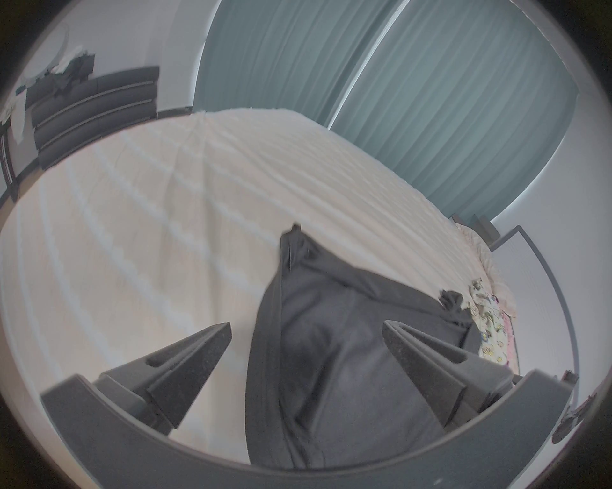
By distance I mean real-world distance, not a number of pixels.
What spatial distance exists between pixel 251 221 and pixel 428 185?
1.569 meters

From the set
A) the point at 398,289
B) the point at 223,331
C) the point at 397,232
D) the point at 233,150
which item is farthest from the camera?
the point at 397,232

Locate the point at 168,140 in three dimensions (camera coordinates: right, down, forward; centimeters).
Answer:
(-31.1, -23.6, 26.8)

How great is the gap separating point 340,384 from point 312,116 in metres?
1.588

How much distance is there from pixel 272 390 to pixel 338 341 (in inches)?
3.56

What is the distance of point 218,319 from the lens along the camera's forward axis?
0.143m

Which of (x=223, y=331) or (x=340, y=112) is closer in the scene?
(x=223, y=331)

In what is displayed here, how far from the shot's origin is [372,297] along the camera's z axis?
233 millimetres

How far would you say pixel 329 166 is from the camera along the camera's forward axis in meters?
0.489

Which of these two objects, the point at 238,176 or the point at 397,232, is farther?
the point at 397,232

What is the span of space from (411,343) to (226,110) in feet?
2.672

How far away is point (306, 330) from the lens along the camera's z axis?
16.7cm

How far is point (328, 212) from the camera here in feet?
1.072

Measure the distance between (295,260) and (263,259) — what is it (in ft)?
0.134

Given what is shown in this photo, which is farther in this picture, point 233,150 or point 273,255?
point 233,150

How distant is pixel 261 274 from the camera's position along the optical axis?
192mm

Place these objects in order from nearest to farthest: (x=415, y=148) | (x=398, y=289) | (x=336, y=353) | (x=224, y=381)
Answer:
(x=224, y=381)
(x=336, y=353)
(x=398, y=289)
(x=415, y=148)

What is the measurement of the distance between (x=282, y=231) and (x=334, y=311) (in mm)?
135

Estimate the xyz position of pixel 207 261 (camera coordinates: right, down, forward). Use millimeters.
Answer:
(-111, 19, 171)

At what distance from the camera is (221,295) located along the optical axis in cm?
15.8

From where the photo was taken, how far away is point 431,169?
109.4 cm

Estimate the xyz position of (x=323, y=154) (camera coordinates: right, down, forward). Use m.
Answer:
(0.065, -0.322, 0.547)

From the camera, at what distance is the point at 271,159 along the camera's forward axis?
37.2cm
